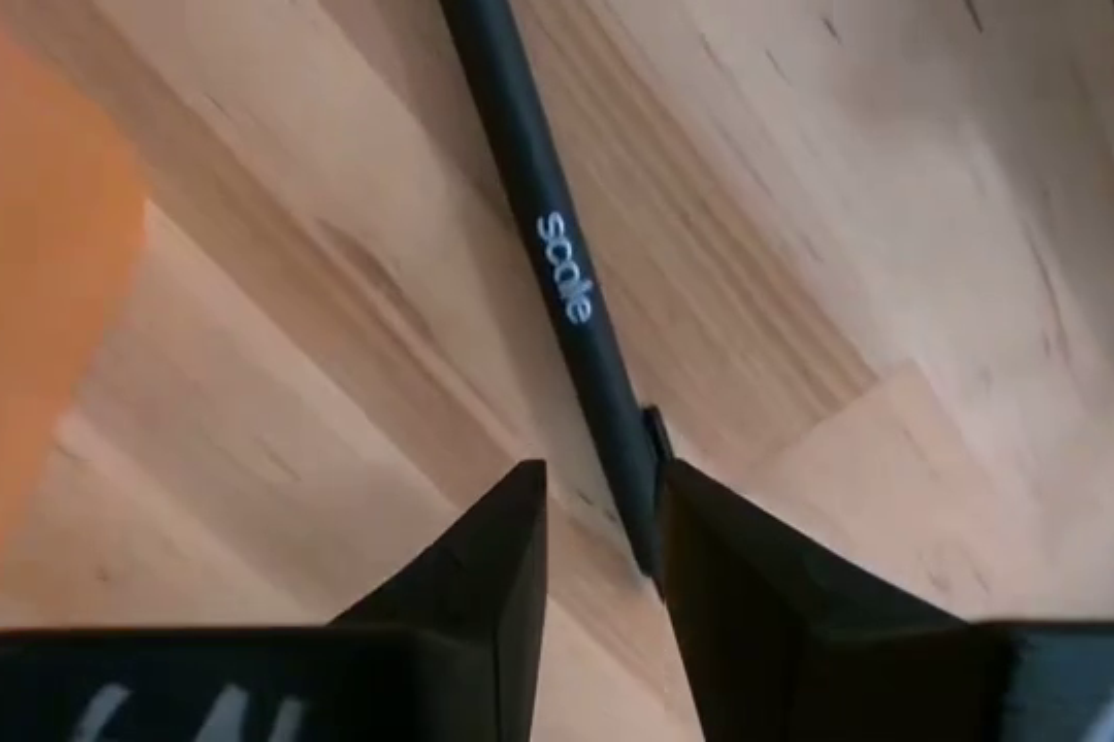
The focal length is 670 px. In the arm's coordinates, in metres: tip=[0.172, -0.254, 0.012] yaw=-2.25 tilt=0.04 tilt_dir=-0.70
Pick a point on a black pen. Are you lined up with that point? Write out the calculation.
Black pen: pixel (580, 297)
Going straight down, the gripper lands at: (600, 433)
Gap right in the picture ≈ -0.004 m
Gap up in the picture ≈ 0.027 m
Picture right, in the arm's axes = (cos(yaw), sin(yaw)) = (cos(-2.25), sin(-2.25)) = (-0.628, -0.778)
Picture up, in the arm's axes = (-sin(yaw), cos(yaw)) = (0.778, -0.628)
Move = gap right × picture right + gap up × picture up = -0.004 × (-0.628, -0.778) + 0.027 × (0.778, -0.628) = (0.024, -0.014) m
Goal = tip + move = (0.172, -0.254) + (0.024, -0.014) = (0.196, -0.268) m
Distance to move = √(0.024² + (-0.014)²) = 0.028 m
Lined up (within 0.02 m)? 0.028 ≥ 0.02, so no
